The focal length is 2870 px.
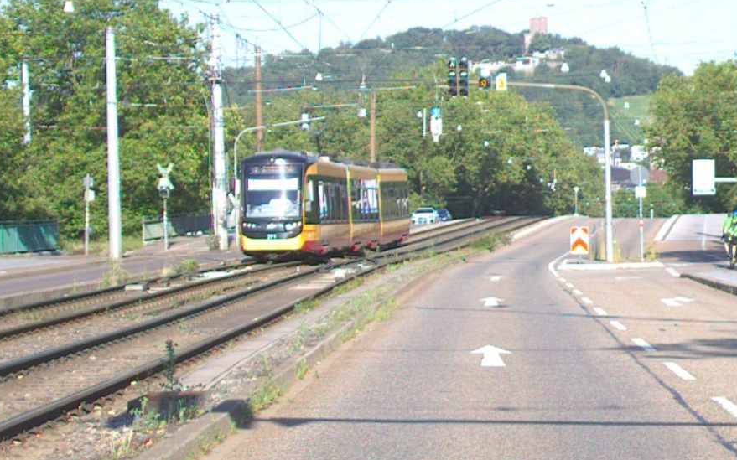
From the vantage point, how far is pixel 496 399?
959 inches

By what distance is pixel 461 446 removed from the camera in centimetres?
1940

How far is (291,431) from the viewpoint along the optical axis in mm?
20413

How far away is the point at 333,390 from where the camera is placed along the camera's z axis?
2577 centimetres

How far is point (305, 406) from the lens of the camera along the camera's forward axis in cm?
2334

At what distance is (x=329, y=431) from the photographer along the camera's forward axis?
804 inches

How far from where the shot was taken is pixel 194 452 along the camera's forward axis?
1700 cm
